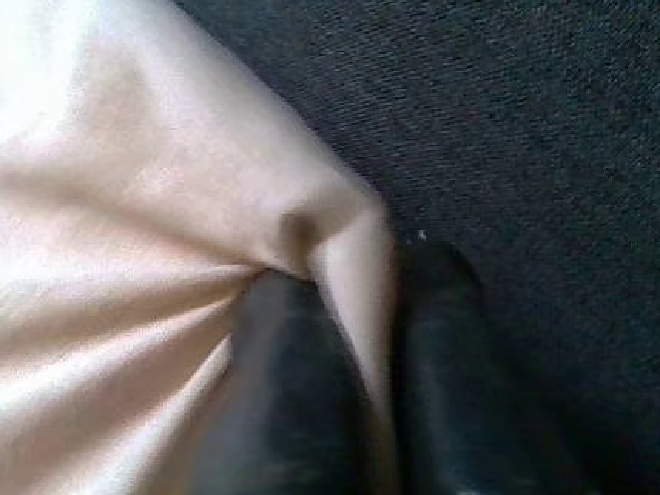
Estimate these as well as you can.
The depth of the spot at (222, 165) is 89 millimetres.
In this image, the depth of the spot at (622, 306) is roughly 116 millimetres.
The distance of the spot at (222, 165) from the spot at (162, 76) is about 24 millimetres.
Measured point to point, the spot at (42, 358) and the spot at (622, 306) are 100 millimetres apart.
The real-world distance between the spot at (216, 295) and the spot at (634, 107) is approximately 79 millimetres.
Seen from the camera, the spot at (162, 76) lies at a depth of 102 millimetres.
